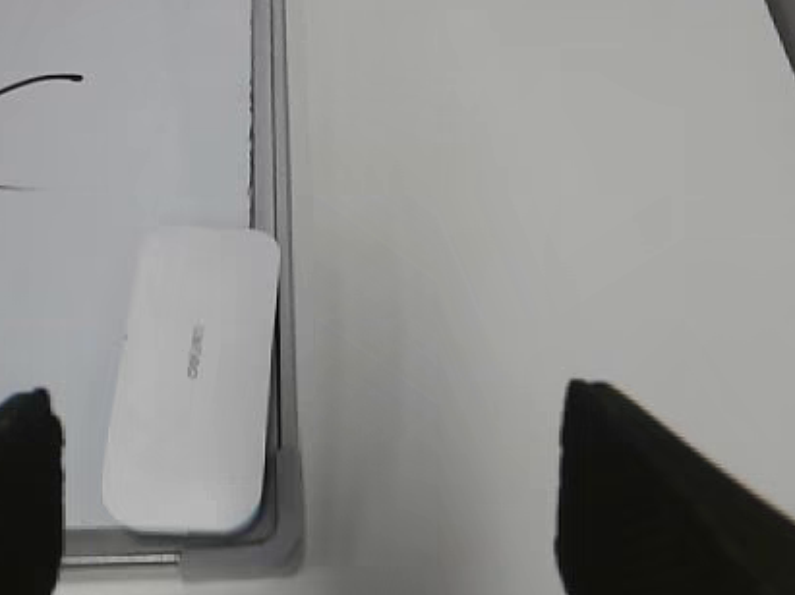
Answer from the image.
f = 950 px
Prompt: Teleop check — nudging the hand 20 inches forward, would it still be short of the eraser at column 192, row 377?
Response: Nope.

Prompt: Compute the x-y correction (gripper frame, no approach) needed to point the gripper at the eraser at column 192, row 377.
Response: 1.7 inches to the left; 5.0 inches down.

